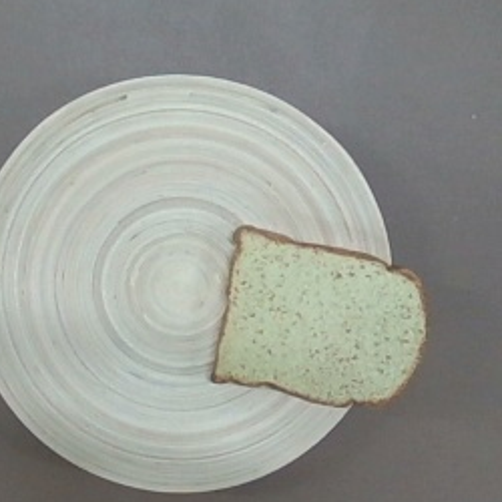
Input: I'd like to know the width of the bread at (320,320).
1: 10 cm
2: 14 cm
Output: 2: 14 cm
Input: Q: distance between the plate at (123,322) and the bread at (320,320)?
1: 22 cm
2: 15 cm
Output: 2: 15 cm
